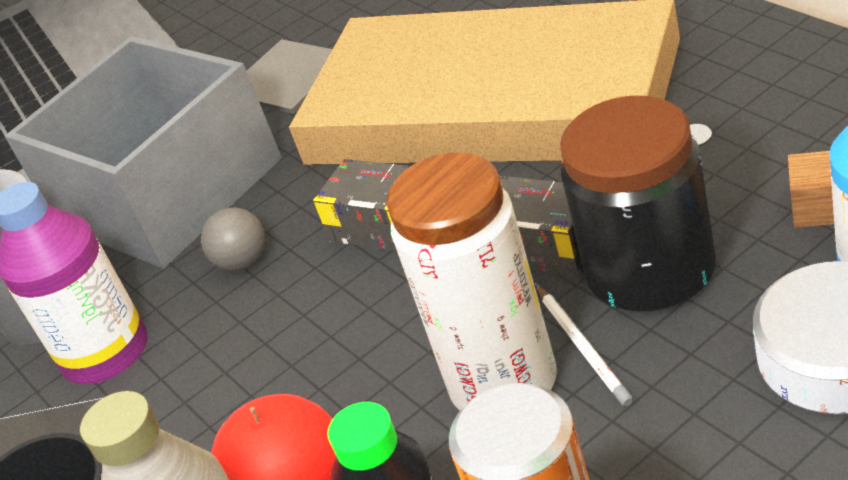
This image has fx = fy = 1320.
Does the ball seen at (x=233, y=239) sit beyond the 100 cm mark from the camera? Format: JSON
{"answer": false}

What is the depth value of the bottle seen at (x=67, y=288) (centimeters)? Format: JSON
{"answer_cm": 79.8}

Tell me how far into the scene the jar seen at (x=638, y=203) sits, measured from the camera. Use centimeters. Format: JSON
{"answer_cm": 70.9}

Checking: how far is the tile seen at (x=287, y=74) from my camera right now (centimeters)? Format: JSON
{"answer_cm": 105.9}

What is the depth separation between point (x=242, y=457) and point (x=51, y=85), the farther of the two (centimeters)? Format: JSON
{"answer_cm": 45.0}

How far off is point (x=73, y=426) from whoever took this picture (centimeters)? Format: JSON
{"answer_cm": 80.8}

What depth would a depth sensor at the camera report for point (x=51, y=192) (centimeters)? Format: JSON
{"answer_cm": 95.2}

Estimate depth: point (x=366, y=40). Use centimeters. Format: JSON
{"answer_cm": 100.6}

